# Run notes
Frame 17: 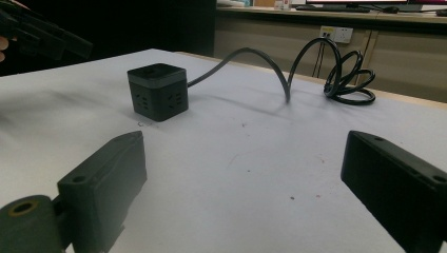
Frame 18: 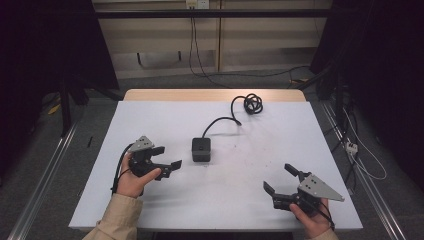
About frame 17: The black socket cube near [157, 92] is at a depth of 10.8 inches.
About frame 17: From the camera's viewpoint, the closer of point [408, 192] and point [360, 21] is point [408, 192].
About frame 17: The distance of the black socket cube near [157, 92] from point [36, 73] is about 14.2 inches.
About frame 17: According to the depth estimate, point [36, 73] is 18.2 inches from the camera.
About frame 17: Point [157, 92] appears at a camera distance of 10.8 inches.
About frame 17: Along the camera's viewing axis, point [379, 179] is 3.1 inches out.
